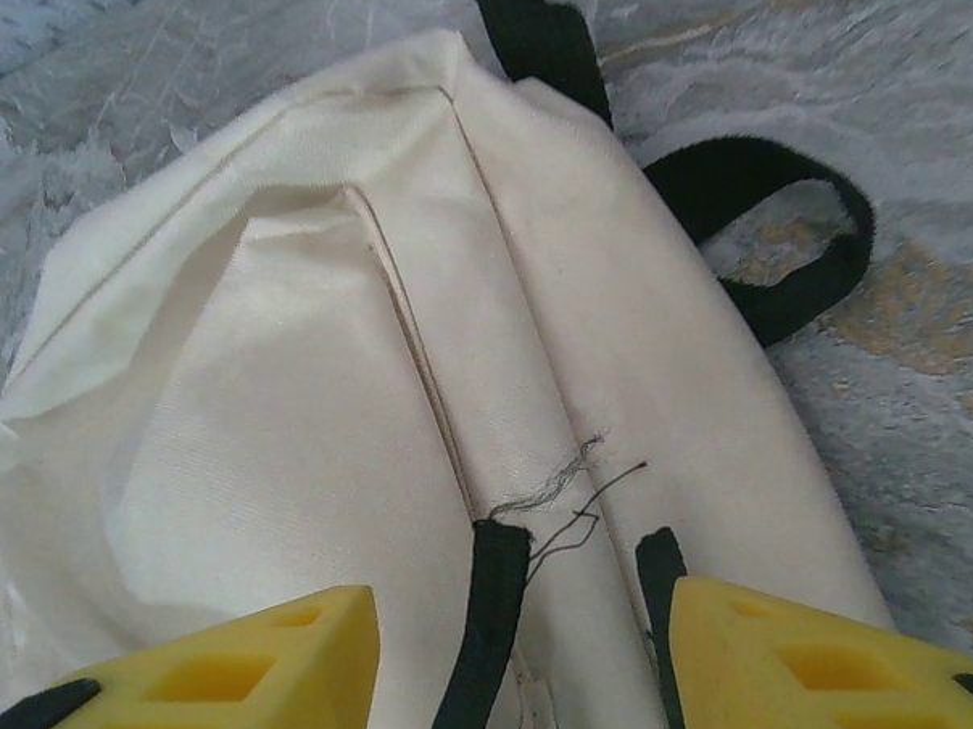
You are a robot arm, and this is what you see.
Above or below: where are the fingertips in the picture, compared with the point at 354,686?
In the picture, the fingertips are above the point at 354,686.
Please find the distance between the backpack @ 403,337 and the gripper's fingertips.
About 9.2 cm.
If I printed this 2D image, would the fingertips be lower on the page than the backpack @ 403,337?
Yes.
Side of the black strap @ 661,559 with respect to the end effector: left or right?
Right, as far as I can tell.
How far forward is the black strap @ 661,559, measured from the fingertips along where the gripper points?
3.1 cm.
